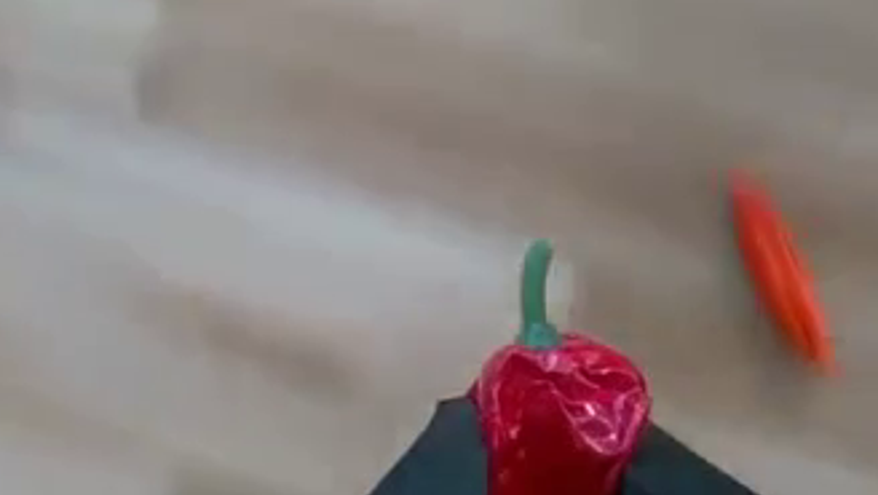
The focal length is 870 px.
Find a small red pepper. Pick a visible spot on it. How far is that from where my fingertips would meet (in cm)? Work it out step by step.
Where the fingertips would meet: pixel (561, 442), depth ≈ 10.9 cm
Small red pepper: pixel (558, 453), depth ≈ 9.0 cm
Ahead = object depth - fingertip depth = 9.0 - 10.9 = -1.9 cm
Right of the fingertips ≈ -0.2 cm
Down from the fingertips ≈ -0.2 cm
Total distance = sqrt(ahead^2 + right^2 + down^2) = sqrt((-1.9)^2 + (-0.2)^2 + (-0.2)^2) = 1.9 cm
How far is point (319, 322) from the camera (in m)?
0.26
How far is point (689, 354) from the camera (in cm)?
25.1
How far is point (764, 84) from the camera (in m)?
0.25
